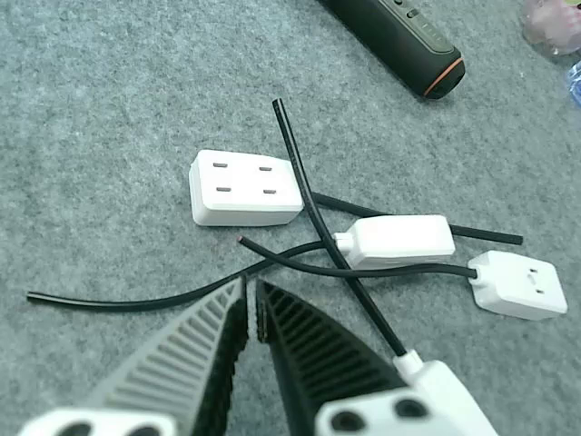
Say how much deeper the spot at pixel (182, 24) sits than the spot at pixel (116, 304).
(A) 44 mm
(B) 136 mm
(C) 238 mm
(D) 78 mm
D
How far into the scene is the spot at pixel (63, 301), counting from the camera?
(A) 288 mm
(B) 1091 mm
(C) 148 mm
(D) 560 mm
C
I'm wondering how far the spot at pixel (100, 165) is from the spot at pixel (37, 415).
(A) 67 mm
(B) 98 mm
(C) 46 mm
B
Please report the distance between the lens and the spot at pixel (37, 415).
(A) 94 mm
(B) 133 mm
B
